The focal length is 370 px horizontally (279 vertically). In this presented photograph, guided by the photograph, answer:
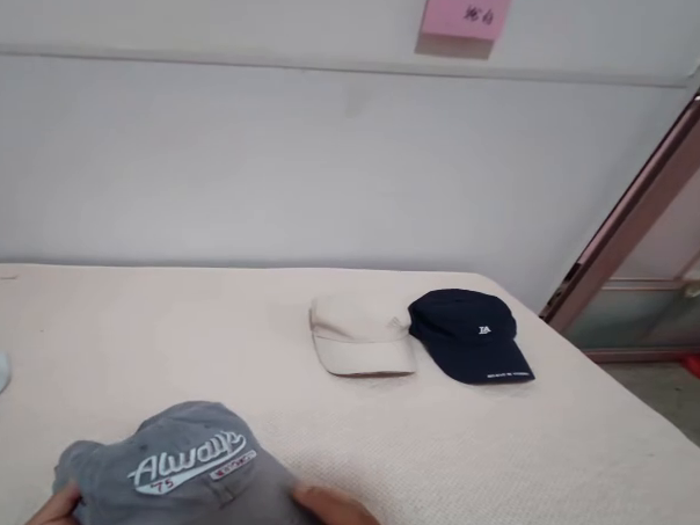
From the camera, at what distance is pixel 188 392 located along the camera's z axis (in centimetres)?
44.7

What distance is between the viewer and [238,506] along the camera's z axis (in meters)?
0.217

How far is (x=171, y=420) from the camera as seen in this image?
0.906 feet

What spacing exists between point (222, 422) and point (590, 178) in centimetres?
99.8

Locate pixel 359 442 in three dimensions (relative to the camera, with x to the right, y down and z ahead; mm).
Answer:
(13, 288, 396)

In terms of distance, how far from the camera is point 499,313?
62.1 centimetres

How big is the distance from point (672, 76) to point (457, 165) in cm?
38.5

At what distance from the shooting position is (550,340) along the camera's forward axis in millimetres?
691

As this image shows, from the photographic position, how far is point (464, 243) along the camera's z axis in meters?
1.031

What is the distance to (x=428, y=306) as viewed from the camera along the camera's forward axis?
65.5cm

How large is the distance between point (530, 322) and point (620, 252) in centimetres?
45.0

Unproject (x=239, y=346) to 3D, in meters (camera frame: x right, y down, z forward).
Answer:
(-0.180, 0.182, 0.557)

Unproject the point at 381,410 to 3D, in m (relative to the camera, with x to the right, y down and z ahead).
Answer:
(0.043, 0.263, 0.455)

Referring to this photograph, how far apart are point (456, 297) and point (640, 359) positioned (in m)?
1.212

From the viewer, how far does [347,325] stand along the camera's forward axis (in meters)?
0.596

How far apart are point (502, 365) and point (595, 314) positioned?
0.966 m

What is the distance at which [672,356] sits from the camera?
1.393 m
